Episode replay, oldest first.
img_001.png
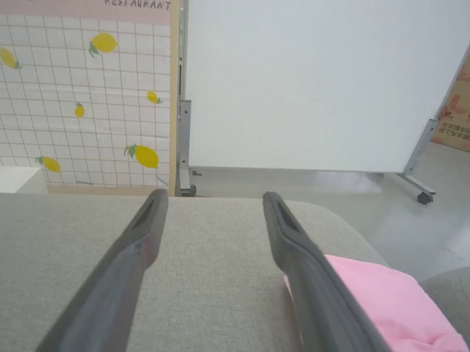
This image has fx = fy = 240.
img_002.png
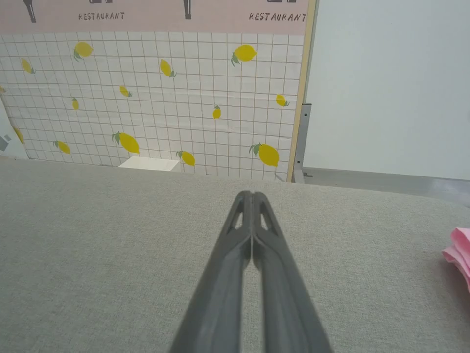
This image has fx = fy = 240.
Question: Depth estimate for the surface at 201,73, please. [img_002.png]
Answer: 839 millimetres from the camera.

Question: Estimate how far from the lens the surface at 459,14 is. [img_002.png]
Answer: About 741 millimetres.

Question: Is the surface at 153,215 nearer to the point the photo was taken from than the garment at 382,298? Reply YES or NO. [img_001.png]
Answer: YES.

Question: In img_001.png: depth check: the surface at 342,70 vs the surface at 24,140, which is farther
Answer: the surface at 342,70

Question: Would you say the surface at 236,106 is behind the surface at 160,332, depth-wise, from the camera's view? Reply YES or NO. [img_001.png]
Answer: YES.

